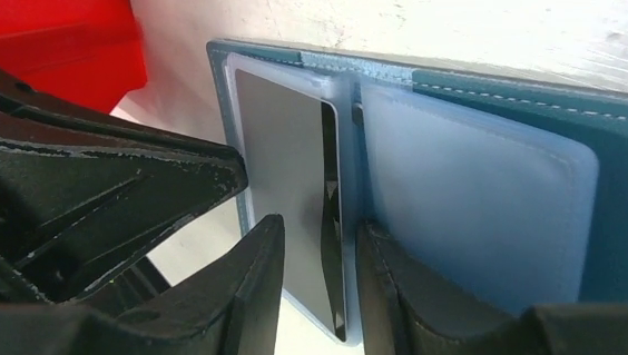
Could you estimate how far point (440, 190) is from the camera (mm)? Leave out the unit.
116
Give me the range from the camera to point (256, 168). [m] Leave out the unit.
0.183
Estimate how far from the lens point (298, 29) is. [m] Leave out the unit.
0.144
